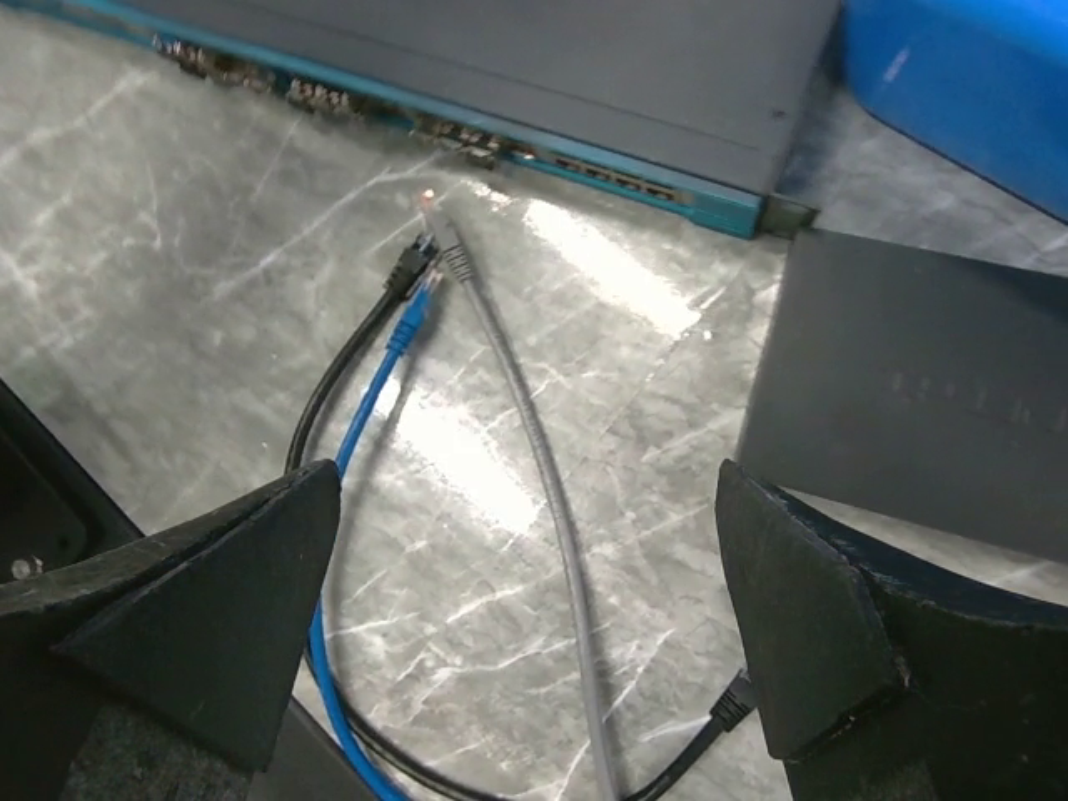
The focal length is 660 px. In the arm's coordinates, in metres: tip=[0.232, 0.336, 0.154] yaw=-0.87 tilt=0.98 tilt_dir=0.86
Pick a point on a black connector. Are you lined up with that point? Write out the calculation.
Black connector: at (736, 701)
Going straight down, the gripper lands at: (613, 466)
Offset right in the picture ~ 0.050 m
Offset up in the picture ~ -0.092 m
Picture right, in the arm's axes = (cos(yaw), sin(yaw)) = (cos(-0.87), sin(-0.87)) = (0.645, -0.764)
Picture up, in the arm's axes = (-sin(yaw), cos(yaw)) = (0.764, 0.645)
Move = offset right * picture right + offset up * picture up = 0.050 * (0.645, -0.764) + (-0.092) * (0.764, 0.645) = (-0.038, -0.098) m
Goal = tip + move = (0.232, 0.336) + (-0.038, -0.098) = (0.194, 0.238) m
Distance to move = sqrt((-0.038)**2 + (-0.098)**2) = 0.105 m
Lined up (within 0.02 m)? 0.105 >= 0.02, so no
